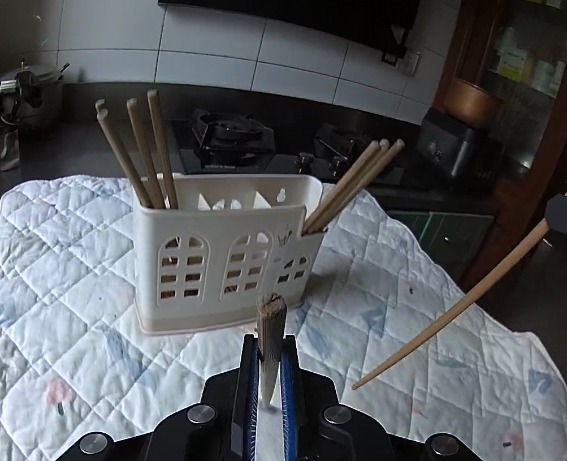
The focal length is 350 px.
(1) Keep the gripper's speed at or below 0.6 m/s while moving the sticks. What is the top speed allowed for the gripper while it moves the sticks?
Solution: The gripper may move at up to 0.6 m/s.
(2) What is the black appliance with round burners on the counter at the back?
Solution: A gas stove.
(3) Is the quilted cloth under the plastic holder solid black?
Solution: No, it's mostly white.
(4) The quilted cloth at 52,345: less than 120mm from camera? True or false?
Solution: false
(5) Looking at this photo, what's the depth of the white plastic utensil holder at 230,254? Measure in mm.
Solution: 304mm
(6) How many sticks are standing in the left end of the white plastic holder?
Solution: There are three sticks in the left end.
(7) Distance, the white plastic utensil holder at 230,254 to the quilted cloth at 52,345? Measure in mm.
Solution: 199mm
